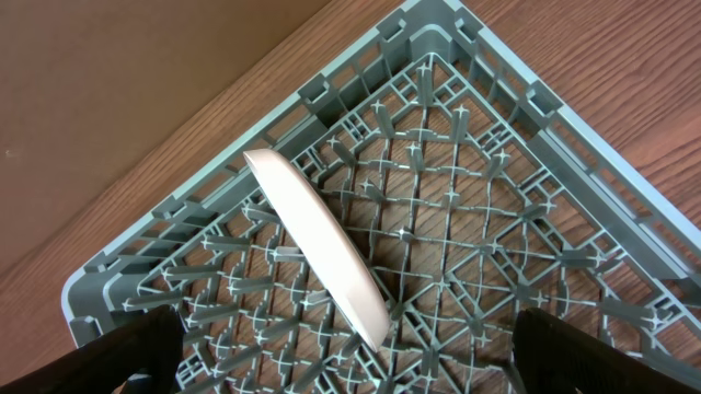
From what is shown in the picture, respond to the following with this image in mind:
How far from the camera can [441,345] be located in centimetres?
34.2

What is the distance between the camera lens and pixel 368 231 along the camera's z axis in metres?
0.385

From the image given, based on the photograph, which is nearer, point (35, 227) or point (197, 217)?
point (197, 217)

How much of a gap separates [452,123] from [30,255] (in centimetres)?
60.4

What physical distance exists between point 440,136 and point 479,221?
0.098m

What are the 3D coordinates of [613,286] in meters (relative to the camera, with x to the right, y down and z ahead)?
(0.249, 0.085, 0.328)

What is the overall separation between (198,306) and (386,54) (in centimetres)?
34.8

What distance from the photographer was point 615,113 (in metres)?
0.359

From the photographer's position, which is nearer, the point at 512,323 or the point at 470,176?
the point at 512,323

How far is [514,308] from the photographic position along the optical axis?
33.7 cm

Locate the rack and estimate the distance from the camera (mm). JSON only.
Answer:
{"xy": [481, 219], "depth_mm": 361}

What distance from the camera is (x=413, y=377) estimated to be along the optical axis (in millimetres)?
344

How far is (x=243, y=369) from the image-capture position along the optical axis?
0.391 meters

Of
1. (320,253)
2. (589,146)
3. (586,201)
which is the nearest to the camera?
(320,253)

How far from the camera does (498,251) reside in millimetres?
349

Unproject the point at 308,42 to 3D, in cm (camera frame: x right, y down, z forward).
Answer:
(-5.1, -20.1, 46.4)

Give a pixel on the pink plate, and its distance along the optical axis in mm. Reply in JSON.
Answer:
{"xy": [318, 246], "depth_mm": 202}

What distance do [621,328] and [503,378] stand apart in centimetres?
11.6

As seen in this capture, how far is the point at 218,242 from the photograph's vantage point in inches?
15.46
